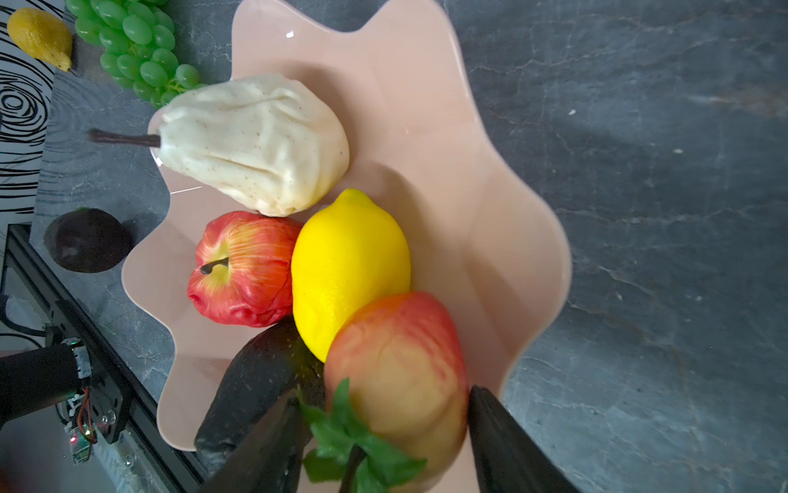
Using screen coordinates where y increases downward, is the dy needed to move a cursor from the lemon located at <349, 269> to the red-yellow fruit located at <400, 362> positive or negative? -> positive
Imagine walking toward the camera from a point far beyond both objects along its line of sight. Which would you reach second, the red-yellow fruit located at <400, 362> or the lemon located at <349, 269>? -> the red-yellow fruit
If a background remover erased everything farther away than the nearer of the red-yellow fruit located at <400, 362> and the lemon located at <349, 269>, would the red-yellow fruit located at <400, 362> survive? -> yes
